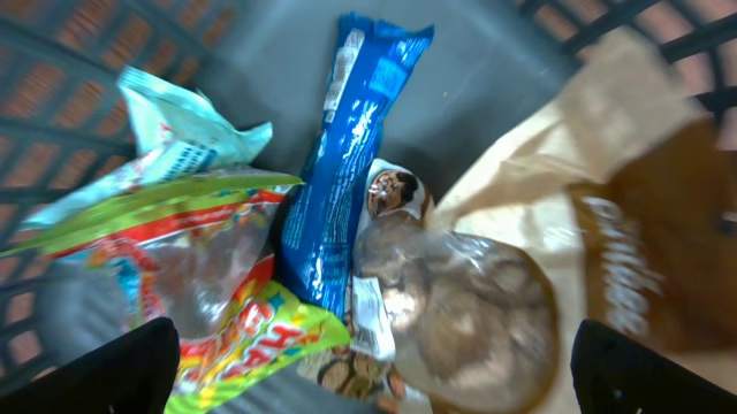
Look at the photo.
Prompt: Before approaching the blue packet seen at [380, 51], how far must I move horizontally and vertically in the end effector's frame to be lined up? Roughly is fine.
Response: Move 0.01 metres right and 0.06 metres up.

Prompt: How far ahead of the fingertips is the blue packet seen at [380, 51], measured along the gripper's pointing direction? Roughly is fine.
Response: Close to 0.15 metres.

